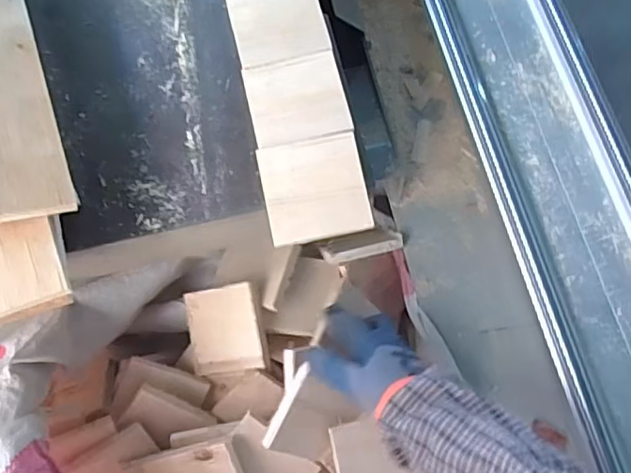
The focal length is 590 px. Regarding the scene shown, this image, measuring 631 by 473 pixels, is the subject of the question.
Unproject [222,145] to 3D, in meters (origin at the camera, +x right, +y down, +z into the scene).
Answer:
(-0.088, -0.085, 0.550)

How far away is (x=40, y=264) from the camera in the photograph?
1.501ft

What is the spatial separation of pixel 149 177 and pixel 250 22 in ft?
0.61

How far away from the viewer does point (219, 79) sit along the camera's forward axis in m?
0.58

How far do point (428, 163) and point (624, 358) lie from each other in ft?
0.98

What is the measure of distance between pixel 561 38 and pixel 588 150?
0.461ft

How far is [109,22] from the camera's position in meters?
0.62

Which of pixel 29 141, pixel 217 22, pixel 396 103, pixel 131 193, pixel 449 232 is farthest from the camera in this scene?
pixel 396 103

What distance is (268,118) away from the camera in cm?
54.9

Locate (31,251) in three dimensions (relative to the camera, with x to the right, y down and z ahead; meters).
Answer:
(-0.223, 0.012, 0.460)

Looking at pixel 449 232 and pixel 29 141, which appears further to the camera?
pixel 449 232

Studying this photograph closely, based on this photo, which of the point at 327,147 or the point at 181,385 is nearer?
the point at 327,147

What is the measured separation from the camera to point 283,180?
52.5 cm

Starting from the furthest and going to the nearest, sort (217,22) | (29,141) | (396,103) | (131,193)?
(396,103) > (217,22) > (131,193) > (29,141)

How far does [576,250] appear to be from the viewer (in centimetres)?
59.1

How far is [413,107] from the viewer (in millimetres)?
742

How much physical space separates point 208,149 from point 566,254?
0.37 meters

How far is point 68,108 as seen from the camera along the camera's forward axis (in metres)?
0.58

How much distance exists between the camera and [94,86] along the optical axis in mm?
589

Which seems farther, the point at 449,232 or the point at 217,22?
the point at 449,232

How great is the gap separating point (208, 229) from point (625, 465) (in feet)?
1.53

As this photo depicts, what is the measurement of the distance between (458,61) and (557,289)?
0.28 metres

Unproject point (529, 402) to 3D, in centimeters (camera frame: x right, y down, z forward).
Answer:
(22.2, 17.2, 60.9)
